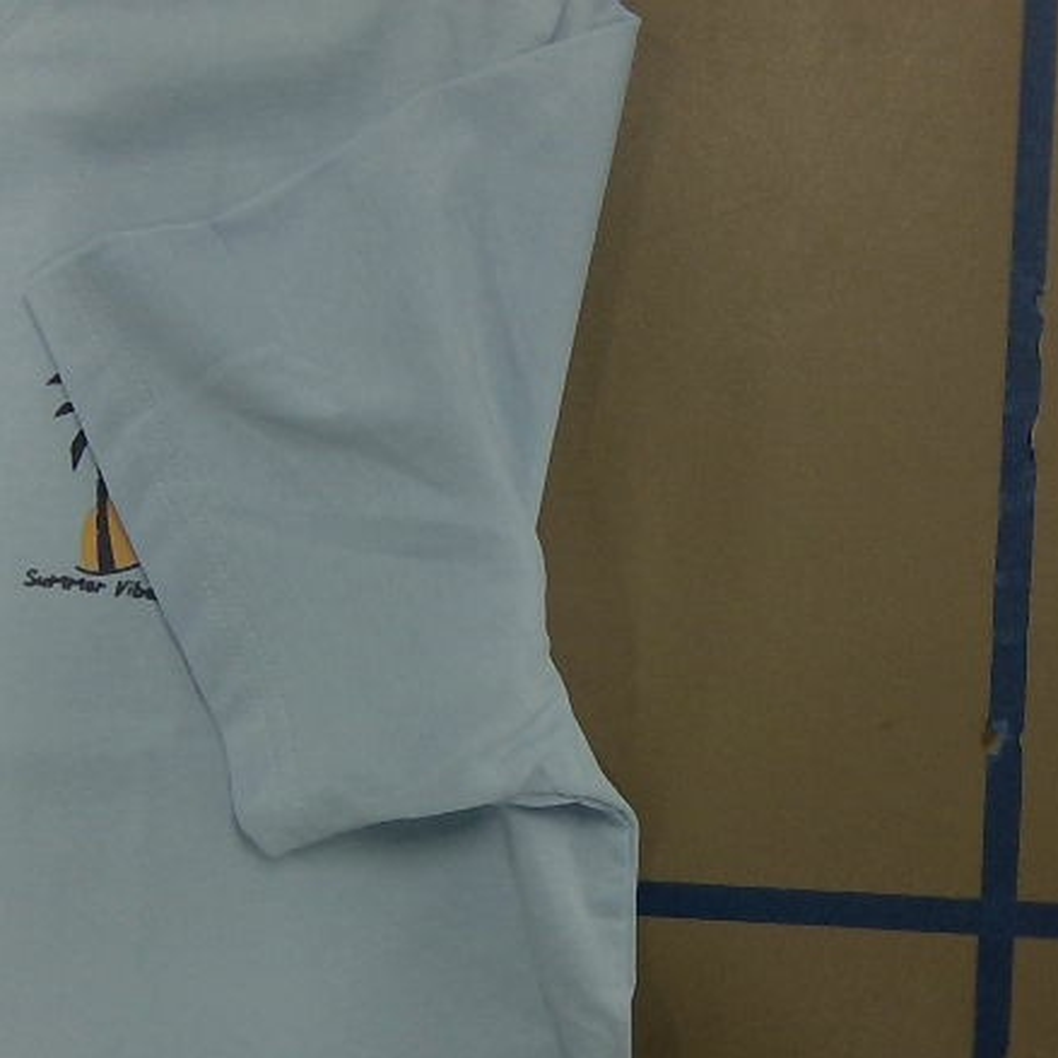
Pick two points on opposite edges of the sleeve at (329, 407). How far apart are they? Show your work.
True span ≈ 19.5 cm
Opposite edges: (328, 835), (330, 153)
Span in the image = √((330 − 328)² + (835 − 153)²) = 682 px
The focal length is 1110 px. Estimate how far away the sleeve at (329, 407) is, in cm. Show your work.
Depth = focal length × true span ÷ span in the image = 1110 × 19.5 ÷ 682 = 31.7 cm
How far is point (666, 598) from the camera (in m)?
0.316
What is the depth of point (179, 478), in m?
0.317
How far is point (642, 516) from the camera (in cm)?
31.7
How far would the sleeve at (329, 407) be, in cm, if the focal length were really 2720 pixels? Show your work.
Depth = focal length × true span ÷ span in the image = 2720 × 19.5 ÷ 682 = 77.8 cm
